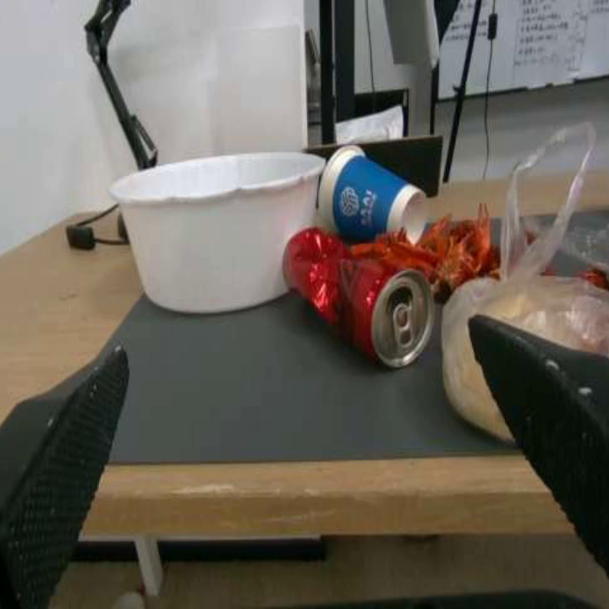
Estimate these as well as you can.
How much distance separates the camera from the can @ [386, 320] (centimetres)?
27.9 cm
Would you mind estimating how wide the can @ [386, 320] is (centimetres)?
6.3 cm
